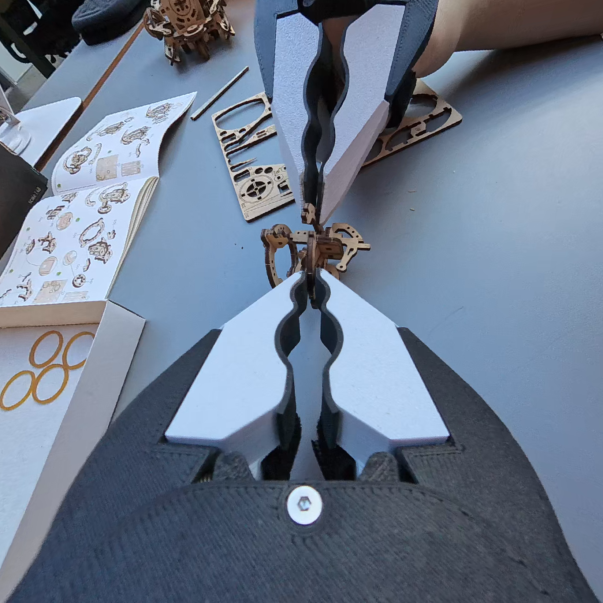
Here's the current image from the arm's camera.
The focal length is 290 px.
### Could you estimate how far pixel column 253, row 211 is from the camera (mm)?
The camera is 234 millimetres from pixel column 253, row 211.

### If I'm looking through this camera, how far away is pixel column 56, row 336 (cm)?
Approximately 23 centimetres.

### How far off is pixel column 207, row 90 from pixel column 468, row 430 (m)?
0.43 metres

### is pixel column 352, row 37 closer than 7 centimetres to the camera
No

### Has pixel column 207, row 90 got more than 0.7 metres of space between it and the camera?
No

